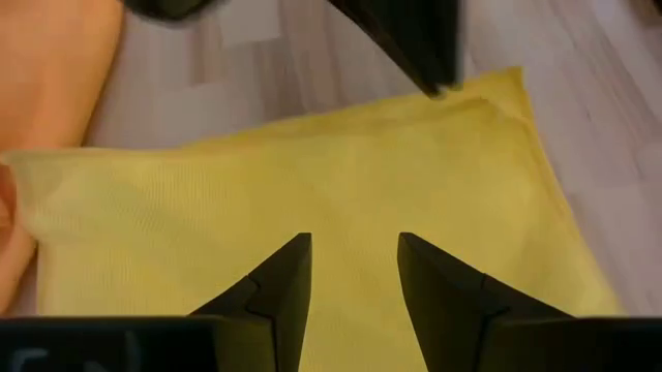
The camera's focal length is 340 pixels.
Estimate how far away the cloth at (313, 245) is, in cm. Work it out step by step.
Real size ≈ 29.9 cm
Edges: (38, 293), (565, 203)
Size in pixels = √((565 - 38)² + (293 - 203)²) = 535 px
Distance = focal length · real size / size in pixels = 340 · 29.9 / 535 = 19.0 cm
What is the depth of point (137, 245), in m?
0.190
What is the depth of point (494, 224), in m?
0.186
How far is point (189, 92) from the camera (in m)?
0.220
